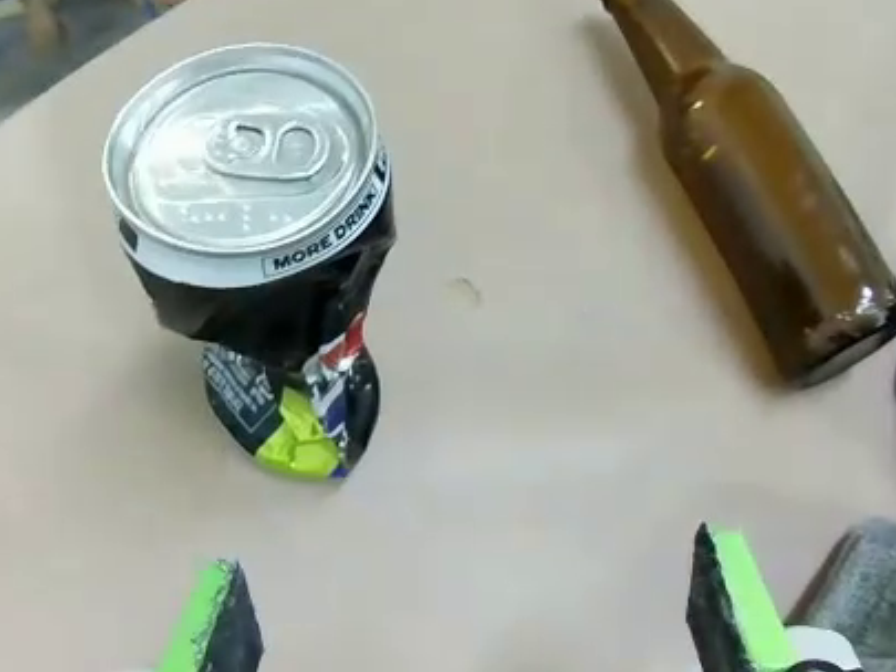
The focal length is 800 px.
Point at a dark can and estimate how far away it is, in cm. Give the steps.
Pixel: (246, 158)
Edges: (152, 300), (391, 227)
Size in the image = sqrt((391 - 152)^2 + (300 - 227)^2) = 250 px
Physical size: about 4.9 cm
Distance from the camera = focal length * physical size / size in the image = 800 * 4.9 / 250 = 15.7 cm
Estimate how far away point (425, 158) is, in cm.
30.6
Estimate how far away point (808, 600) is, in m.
0.235
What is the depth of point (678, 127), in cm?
27.9
